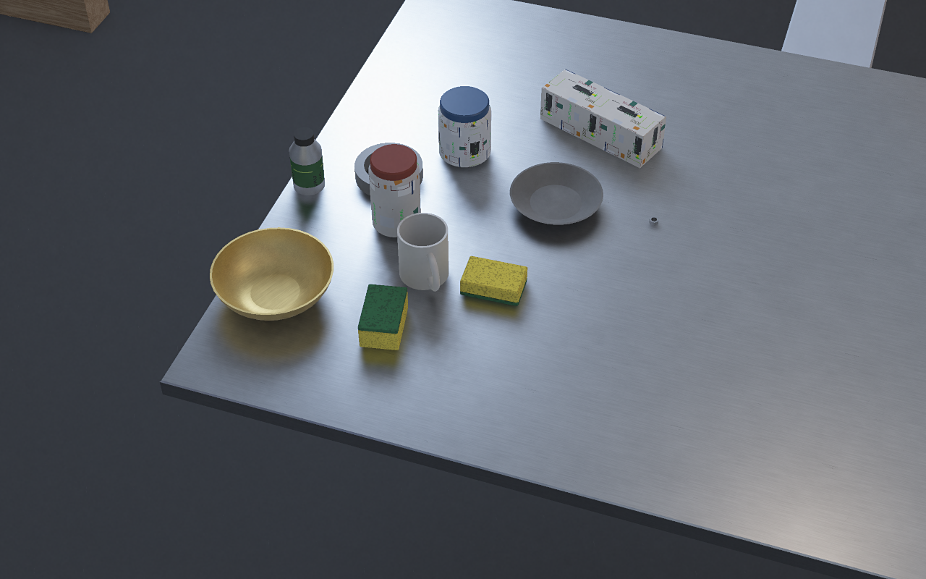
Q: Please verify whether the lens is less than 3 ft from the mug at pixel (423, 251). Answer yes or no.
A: no
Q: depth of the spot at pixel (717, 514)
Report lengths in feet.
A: 5.7 ft
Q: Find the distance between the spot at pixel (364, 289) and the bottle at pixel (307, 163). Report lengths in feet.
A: 0.8 ft
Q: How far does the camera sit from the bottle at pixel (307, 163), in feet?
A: 6.9 ft
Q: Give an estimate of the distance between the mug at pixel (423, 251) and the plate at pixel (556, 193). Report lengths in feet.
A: 1.0 ft
